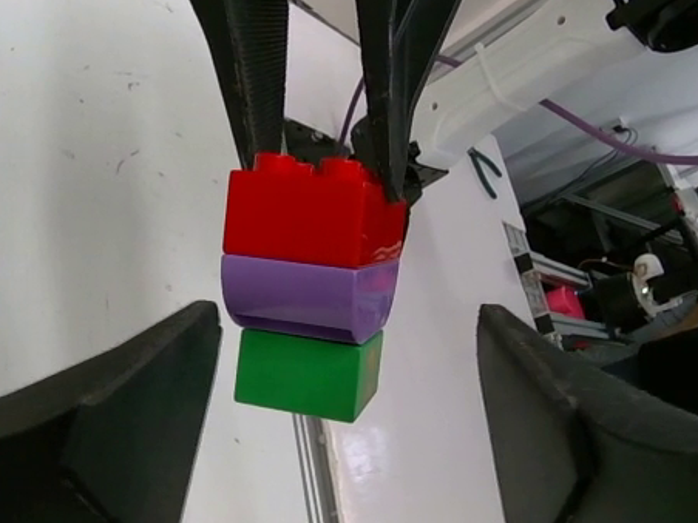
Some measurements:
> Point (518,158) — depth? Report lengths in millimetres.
2807 millimetres.
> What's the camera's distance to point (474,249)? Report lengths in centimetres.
89.5 centimetres.
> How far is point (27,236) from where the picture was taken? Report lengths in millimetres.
397 millimetres.
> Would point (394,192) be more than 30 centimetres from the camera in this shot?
No.
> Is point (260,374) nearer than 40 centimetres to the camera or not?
Yes.
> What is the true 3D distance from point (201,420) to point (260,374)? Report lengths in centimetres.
1.8 centimetres.
